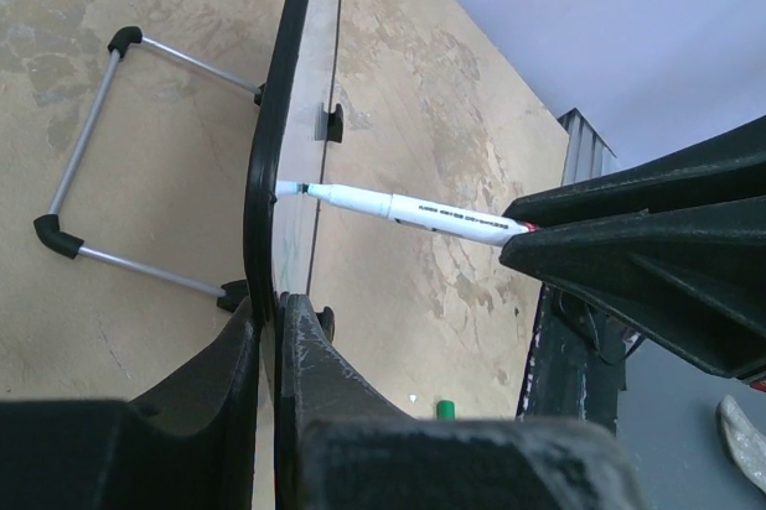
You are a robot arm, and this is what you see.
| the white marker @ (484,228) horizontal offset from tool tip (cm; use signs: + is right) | +6.7 |
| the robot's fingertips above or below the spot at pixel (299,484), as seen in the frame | above |
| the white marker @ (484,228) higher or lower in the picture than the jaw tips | higher |
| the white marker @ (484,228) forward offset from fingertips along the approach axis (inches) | 1.4 |
